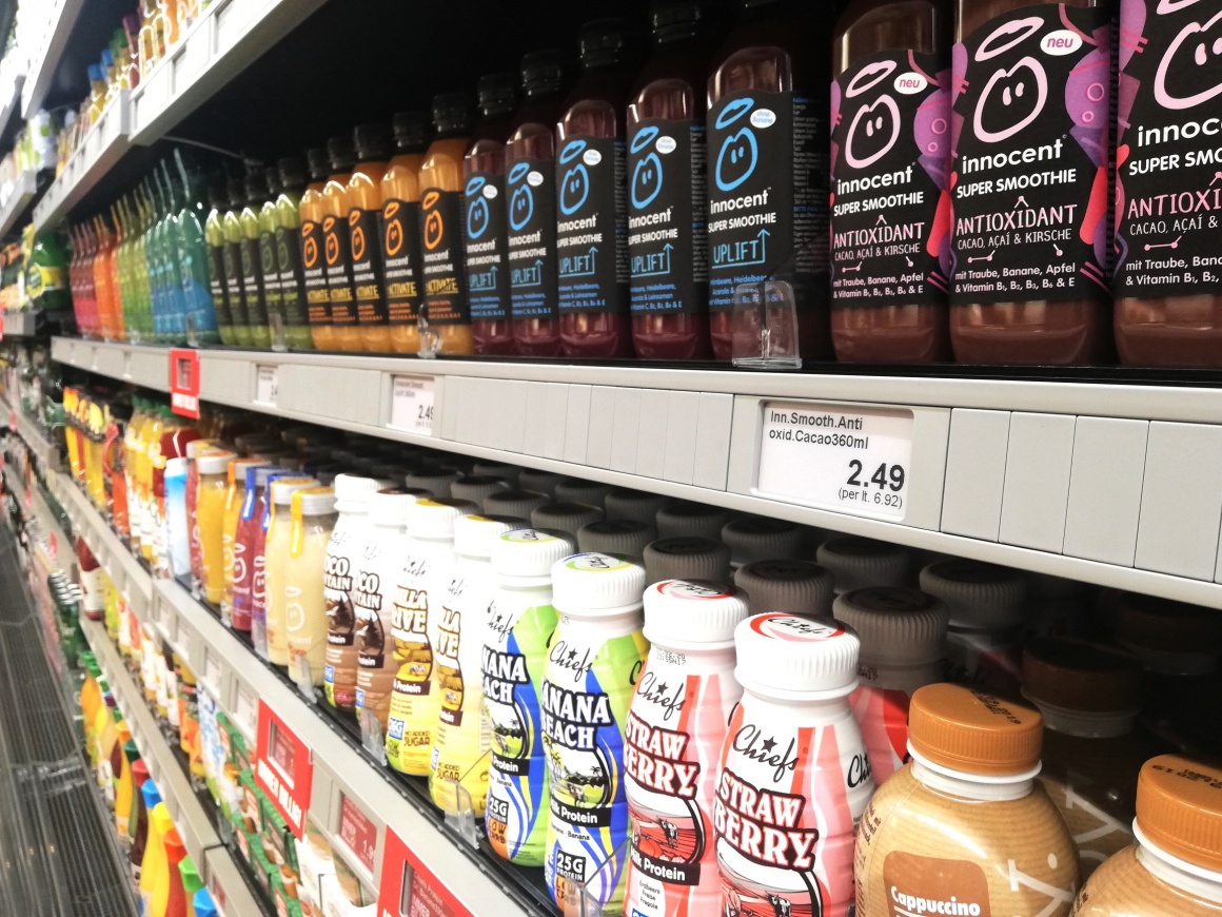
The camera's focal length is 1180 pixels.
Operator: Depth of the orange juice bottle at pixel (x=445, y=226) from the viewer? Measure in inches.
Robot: 30
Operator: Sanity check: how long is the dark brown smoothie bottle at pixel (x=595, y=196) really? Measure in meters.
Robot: 0.18
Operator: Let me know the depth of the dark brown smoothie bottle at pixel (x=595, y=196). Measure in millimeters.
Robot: 613
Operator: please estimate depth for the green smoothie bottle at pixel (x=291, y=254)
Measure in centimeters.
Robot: 98
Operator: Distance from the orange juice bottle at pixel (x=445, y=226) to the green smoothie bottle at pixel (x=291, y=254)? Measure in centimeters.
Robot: 28
